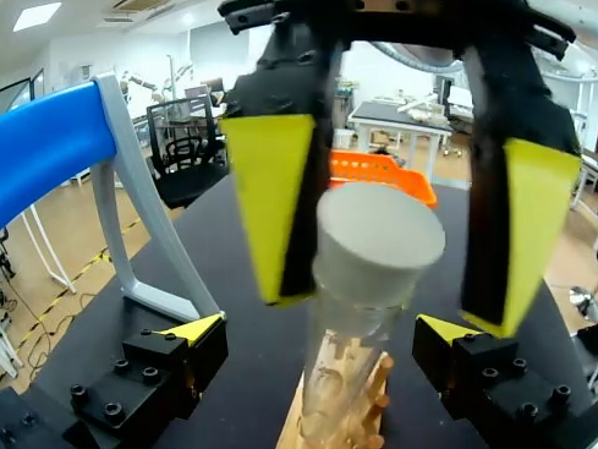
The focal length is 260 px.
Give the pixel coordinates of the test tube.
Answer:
[343,366]

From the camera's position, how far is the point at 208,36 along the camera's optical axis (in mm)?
4469

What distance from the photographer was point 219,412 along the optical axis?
18.5cm

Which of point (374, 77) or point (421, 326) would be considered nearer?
point (421, 326)

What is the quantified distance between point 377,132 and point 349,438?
170.55 inches

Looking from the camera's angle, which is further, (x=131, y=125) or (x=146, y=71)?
(x=146, y=71)

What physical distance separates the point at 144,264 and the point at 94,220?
243.1 cm

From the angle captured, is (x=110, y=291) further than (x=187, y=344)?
Yes

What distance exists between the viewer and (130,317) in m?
0.269

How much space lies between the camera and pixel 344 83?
3.473m

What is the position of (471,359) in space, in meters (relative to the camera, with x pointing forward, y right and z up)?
(0.060, 0.053, -0.043)

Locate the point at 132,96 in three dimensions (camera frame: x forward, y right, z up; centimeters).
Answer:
(218.1, -187.2, 140.4)

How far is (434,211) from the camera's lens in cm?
48.3

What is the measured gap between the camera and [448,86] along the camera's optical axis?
146.09 inches

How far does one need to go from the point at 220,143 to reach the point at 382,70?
4.132 meters

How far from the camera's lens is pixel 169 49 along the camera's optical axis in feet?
14.102

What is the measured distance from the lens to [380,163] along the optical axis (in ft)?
1.634

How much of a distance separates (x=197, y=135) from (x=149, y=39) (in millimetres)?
4537
